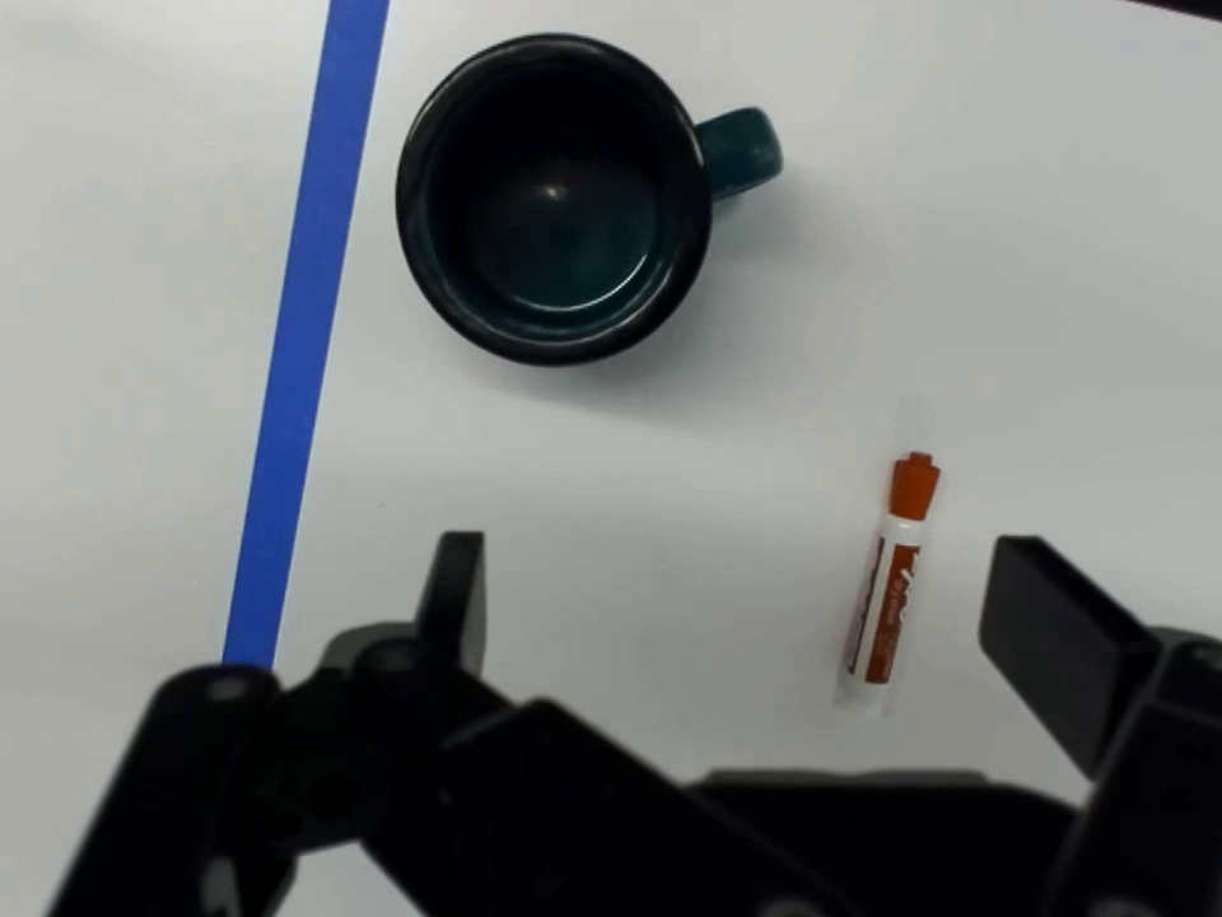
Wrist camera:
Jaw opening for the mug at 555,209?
10.4 centimetres
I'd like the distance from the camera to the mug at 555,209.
38.3 centimetres
